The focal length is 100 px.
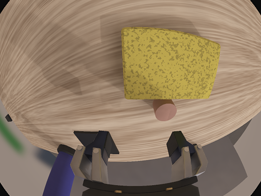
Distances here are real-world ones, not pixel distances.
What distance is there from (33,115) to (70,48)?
227 millimetres

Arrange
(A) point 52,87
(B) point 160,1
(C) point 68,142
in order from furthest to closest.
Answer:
1. (C) point 68,142
2. (A) point 52,87
3. (B) point 160,1

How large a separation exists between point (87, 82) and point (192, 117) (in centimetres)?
16.9

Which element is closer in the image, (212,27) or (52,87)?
(212,27)

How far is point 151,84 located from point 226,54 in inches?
5.23

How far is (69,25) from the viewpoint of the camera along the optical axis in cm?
7.4

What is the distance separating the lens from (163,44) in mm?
63

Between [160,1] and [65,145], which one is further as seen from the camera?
[65,145]

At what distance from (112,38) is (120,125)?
0.403ft

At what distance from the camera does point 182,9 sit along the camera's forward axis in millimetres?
62

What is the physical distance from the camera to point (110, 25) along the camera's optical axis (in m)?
0.079

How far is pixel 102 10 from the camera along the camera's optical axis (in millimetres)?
69

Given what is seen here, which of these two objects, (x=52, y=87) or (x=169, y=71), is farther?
(x=52, y=87)

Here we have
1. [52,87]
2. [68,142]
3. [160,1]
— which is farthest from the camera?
[68,142]

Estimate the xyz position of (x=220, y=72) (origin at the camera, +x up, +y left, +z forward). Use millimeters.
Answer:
(37, -133, 95)

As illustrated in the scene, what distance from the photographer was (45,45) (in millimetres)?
83

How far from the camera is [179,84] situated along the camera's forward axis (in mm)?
80

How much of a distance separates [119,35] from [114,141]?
0.568 ft

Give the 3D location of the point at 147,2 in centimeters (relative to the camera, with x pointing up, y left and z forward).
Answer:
(9.8, -1.8, 6.3)

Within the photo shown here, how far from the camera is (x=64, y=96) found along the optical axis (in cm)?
12.5

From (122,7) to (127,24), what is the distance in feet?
0.072

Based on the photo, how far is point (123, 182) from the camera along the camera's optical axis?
395 millimetres

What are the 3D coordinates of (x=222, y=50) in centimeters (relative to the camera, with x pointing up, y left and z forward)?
(6.5, -12.9, 7.8)
